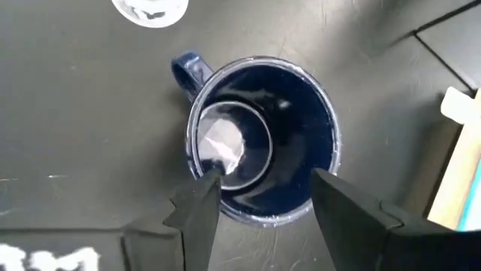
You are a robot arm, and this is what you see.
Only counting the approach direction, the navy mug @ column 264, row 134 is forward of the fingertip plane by 0.097 metres.
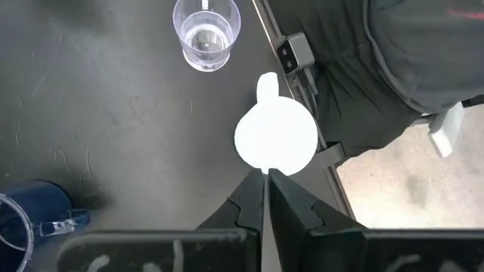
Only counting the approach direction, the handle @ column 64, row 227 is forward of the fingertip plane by 0.115 metres.
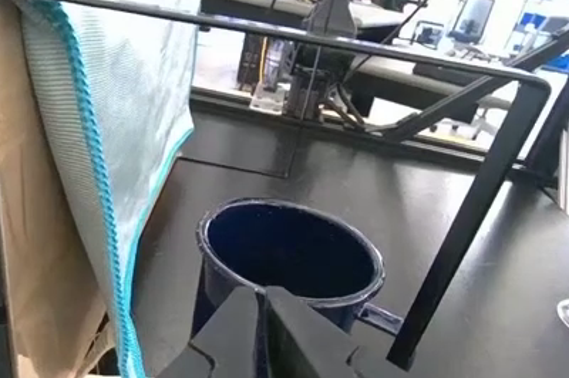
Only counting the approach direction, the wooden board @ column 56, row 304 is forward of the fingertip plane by 0.073 metres.
